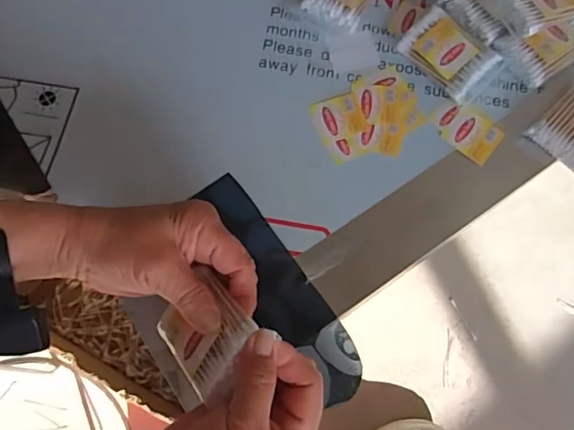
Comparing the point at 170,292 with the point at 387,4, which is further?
the point at 387,4

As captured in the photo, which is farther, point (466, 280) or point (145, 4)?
point (466, 280)

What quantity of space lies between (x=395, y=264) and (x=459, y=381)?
497 mm

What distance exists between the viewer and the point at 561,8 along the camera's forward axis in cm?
43.7

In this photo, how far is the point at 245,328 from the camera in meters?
0.31

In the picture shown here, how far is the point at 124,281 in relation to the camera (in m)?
0.31

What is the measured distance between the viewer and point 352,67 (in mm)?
458

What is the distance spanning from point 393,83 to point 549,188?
56.3cm

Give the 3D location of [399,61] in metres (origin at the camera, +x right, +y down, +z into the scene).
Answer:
(0.102, -0.139, 0.463)

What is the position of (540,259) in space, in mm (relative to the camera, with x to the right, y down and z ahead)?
(431, 76, 865)

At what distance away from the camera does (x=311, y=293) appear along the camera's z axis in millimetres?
395

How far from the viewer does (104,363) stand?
2.589 ft

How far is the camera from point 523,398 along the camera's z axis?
0.79 metres

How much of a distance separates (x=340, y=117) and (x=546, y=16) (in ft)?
0.65

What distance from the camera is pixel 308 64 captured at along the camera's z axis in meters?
0.46

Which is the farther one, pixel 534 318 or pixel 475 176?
pixel 534 318

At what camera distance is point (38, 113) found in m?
0.44

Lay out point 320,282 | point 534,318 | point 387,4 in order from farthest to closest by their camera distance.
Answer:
point 534,318 > point 387,4 > point 320,282

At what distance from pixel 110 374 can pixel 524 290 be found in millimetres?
673

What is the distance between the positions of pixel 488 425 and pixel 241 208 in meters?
0.60

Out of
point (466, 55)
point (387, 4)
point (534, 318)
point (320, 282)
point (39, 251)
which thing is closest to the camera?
point (39, 251)

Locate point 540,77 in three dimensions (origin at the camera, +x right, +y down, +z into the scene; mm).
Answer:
(221, -120, 444)

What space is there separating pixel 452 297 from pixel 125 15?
0.64 meters
